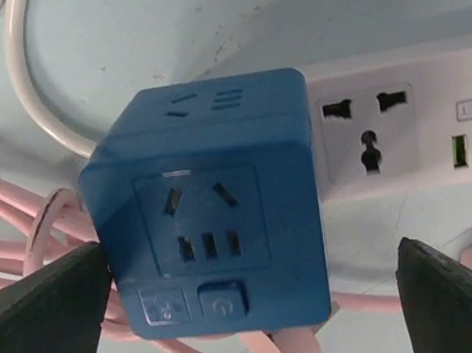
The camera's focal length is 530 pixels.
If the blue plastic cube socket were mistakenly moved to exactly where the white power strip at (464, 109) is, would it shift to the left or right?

right

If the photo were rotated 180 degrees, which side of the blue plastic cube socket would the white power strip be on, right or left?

left

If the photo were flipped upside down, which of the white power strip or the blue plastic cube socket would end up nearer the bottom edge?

the white power strip

